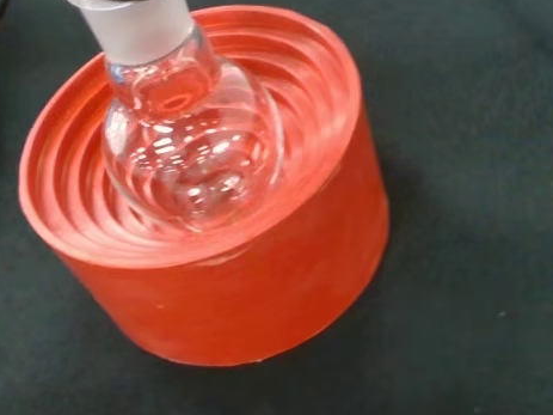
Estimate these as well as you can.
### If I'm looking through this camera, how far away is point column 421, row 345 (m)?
0.190m

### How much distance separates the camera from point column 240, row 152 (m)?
0.187m

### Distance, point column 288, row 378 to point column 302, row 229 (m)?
0.047m

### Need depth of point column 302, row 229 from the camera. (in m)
0.168m

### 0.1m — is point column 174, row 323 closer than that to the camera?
No

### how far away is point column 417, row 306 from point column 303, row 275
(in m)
0.037m

